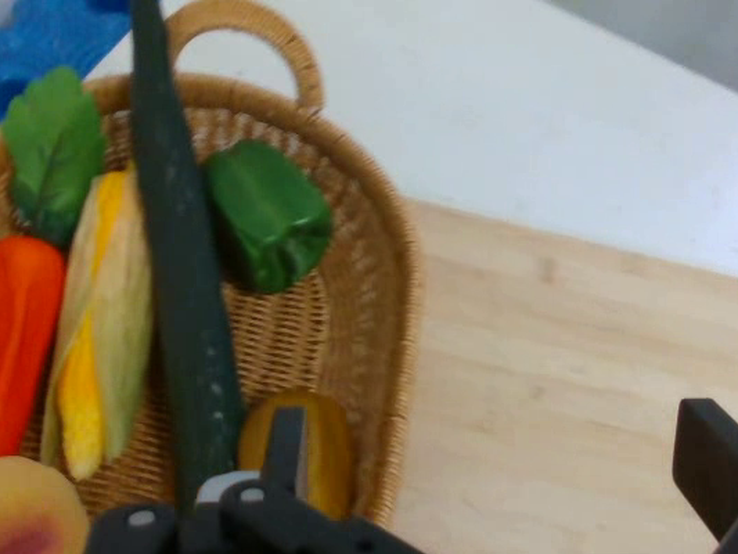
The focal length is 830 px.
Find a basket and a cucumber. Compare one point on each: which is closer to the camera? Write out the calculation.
Basket: pixel (338, 335), depth ~ 52.5 cm
Cucumber: pixel (205, 402), depth ~ 43.7 cm
Depths: 43.7 < 52.5
Answer: cucumber
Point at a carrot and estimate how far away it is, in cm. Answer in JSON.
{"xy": [24, 270], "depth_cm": 46.3}
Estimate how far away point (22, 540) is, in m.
0.38
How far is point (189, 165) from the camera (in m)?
0.47
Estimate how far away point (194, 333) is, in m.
0.45
